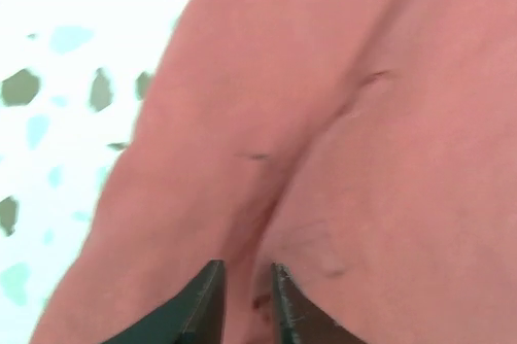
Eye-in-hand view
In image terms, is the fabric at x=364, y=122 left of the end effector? No
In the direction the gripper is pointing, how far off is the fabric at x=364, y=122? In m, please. Roughly 0.080 metres
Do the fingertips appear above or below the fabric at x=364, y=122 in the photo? Below
